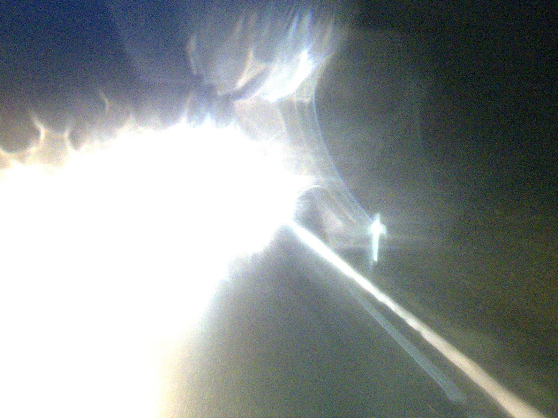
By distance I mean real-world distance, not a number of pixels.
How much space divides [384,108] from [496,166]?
29.5 metres

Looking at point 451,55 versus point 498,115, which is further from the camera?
point 451,55

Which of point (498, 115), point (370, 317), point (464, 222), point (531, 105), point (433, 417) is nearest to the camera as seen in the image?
point (433, 417)

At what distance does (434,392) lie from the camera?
897 centimetres

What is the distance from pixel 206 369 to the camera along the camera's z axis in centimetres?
997

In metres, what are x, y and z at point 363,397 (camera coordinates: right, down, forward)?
(0.61, 1.36, 8.69)

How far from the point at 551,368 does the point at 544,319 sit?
3910mm

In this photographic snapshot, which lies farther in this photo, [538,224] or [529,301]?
[538,224]

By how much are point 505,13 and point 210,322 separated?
1792 cm

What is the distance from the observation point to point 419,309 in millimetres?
14635

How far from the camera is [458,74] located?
4076cm

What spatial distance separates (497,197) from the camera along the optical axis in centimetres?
2717

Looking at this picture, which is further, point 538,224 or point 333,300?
point 538,224

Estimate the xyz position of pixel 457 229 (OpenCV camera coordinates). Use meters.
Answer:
(4.35, 0.51, 29.29)

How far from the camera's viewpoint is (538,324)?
12.9 meters

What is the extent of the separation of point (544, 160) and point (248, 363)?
14.7 meters

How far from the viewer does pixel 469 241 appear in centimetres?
2478

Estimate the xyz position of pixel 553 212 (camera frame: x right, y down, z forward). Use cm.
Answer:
(521, 7, 2271)

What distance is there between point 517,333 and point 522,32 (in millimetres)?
17281

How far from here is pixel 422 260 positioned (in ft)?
80.5

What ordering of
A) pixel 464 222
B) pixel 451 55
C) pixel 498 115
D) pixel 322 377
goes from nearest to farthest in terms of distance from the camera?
pixel 322 377 < pixel 464 222 < pixel 498 115 < pixel 451 55

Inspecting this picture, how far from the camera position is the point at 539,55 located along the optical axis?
27.0 metres

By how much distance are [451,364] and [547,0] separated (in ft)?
47.1
